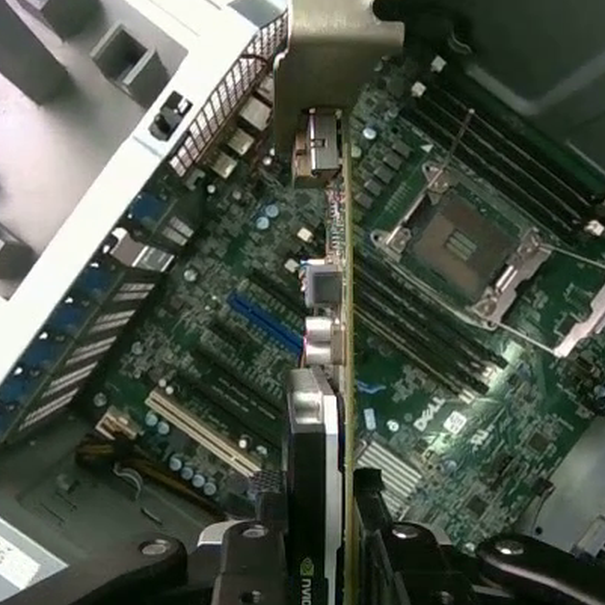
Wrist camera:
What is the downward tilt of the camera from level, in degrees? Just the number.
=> 87
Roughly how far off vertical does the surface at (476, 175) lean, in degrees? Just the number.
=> 89
